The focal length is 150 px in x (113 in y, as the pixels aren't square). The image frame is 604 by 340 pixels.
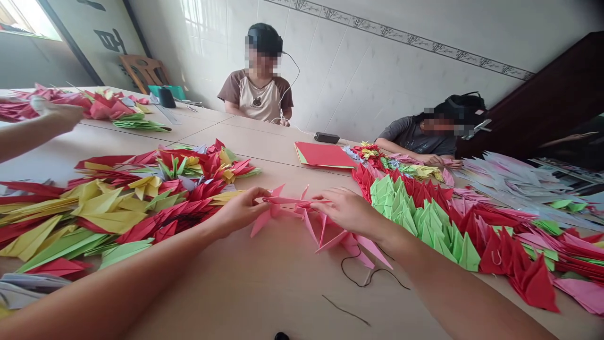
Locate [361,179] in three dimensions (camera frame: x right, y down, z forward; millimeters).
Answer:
(223, 38, 512)

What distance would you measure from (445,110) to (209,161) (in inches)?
50.46

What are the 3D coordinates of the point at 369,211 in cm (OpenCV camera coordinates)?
(10.8, 8.1, 22.1)

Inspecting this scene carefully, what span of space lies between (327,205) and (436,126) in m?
1.126

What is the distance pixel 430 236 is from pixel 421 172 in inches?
20.65

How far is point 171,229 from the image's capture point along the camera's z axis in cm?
22.7

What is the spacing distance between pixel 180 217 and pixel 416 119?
55.53 inches

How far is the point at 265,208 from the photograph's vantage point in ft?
0.904

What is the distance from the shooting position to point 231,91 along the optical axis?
935 millimetres

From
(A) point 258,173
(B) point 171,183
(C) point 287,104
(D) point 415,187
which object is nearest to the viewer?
(B) point 171,183

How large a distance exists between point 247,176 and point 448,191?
0.760 meters

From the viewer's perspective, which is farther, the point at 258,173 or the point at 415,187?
the point at 415,187

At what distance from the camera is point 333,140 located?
831 millimetres

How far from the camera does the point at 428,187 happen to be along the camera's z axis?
52.1cm

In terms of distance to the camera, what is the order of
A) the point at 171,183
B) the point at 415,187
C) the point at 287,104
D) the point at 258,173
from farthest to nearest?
1. the point at 287,104
2. the point at 415,187
3. the point at 258,173
4. the point at 171,183

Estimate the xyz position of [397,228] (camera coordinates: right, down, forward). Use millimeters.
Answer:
(138, 106, 206)

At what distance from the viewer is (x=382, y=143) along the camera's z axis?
976mm

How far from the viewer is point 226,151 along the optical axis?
46.5cm

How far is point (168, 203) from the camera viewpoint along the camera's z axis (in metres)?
0.275

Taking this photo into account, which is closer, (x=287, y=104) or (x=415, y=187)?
(x=415, y=187)

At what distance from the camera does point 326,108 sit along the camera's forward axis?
1.752m

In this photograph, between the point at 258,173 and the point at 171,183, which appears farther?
the point at 258,173

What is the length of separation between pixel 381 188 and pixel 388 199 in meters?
0.060
